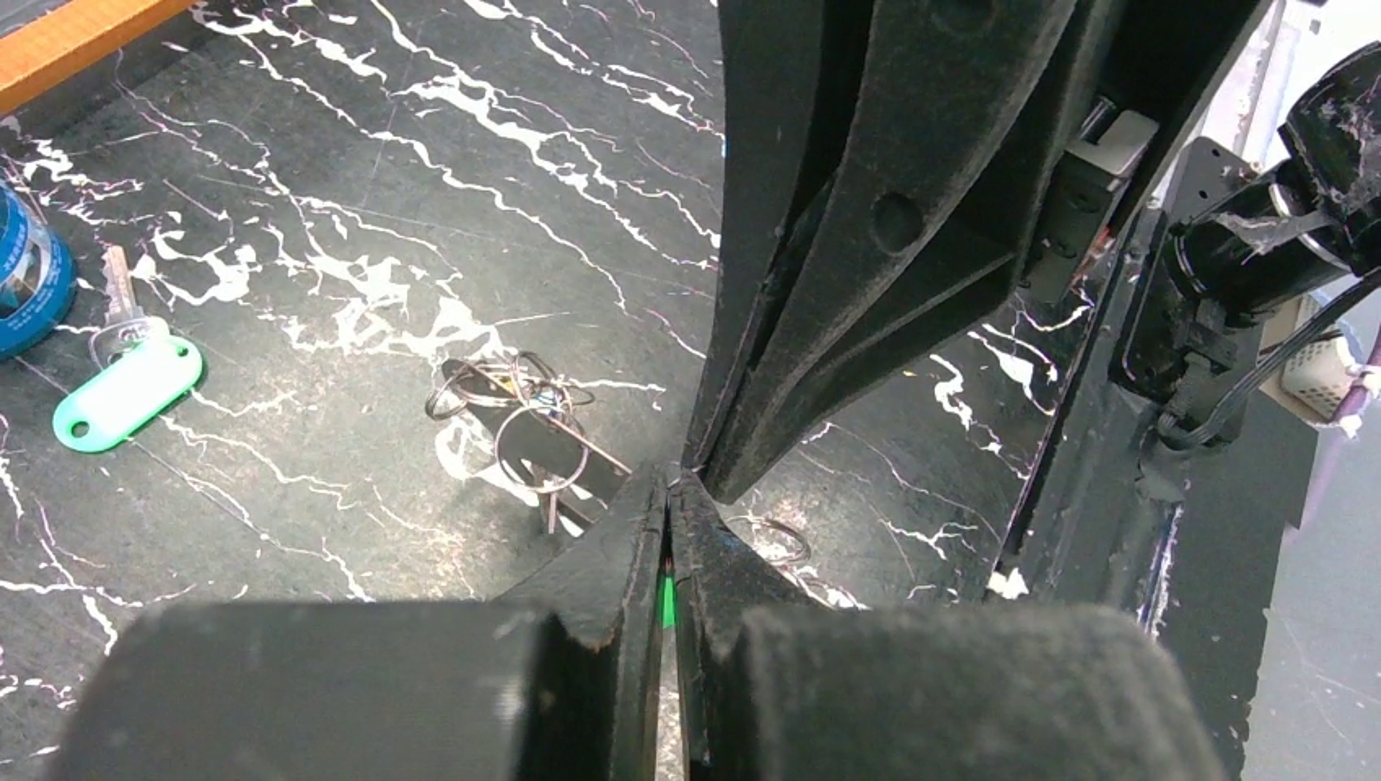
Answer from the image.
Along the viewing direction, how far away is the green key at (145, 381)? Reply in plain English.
It's roughly 0.241 metres from the lens.

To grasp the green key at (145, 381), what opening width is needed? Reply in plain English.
Somewhere near 0.024 metres.

